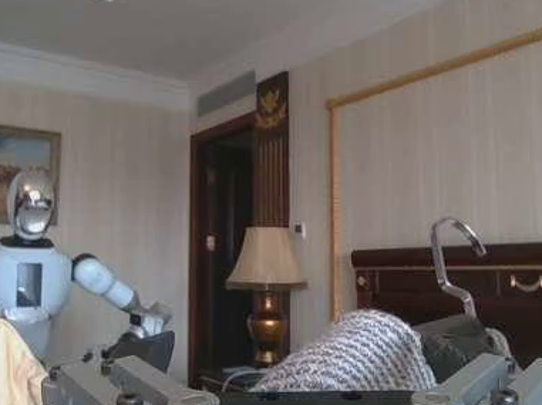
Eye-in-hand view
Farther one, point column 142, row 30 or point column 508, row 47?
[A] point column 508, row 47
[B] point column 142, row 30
[B]
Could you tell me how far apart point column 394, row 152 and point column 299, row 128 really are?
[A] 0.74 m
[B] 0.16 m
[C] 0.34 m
[A]
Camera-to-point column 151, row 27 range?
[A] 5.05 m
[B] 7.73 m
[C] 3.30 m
[C]
